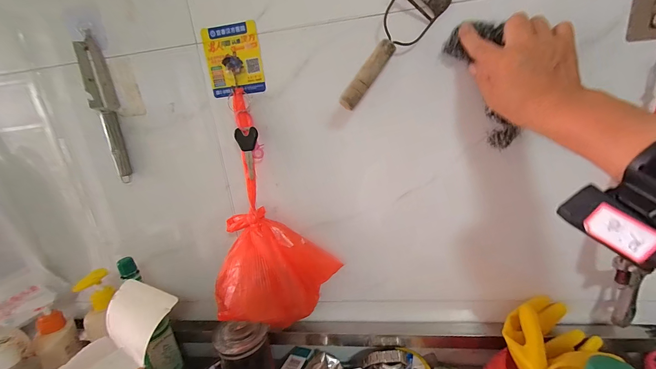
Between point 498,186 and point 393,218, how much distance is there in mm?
142

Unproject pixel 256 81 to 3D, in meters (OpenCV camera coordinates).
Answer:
(-0.093, -0.135, 0.378)

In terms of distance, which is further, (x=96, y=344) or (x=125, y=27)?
(x=125, y=27)

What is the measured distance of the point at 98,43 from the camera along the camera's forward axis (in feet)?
1.28

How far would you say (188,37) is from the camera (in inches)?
14.85

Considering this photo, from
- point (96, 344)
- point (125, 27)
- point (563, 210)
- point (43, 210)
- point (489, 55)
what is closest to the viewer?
point (563, 210)

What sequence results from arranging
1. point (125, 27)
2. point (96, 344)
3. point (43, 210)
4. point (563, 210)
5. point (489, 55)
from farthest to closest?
1. point (43, 210)
2. point (125, 27)
3. point (96, 344)
4. point (489, 55)
5. point (563, 210)

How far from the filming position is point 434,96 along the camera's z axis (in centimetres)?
36.1

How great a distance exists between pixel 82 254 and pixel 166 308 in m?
0.36

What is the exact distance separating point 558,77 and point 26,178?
0.78 metres

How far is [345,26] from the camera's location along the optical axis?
1.157ft

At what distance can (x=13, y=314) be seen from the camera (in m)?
0.44

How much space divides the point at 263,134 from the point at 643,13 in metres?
0.44

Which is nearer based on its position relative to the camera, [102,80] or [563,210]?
[563,210]

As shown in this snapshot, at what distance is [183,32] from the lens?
0.38 m

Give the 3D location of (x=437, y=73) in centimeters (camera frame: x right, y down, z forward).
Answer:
(13.3, -13.5, 35.0)

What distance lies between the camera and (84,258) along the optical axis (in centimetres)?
55.5

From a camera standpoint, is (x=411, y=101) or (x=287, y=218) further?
(x=287, y=218)

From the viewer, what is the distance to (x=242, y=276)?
14.75 inches

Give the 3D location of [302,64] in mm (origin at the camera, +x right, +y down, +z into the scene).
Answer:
(-33, -154, 372)

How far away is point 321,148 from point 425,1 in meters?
0.21

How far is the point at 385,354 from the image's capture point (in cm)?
43.3

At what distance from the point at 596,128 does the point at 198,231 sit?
0.59 meters
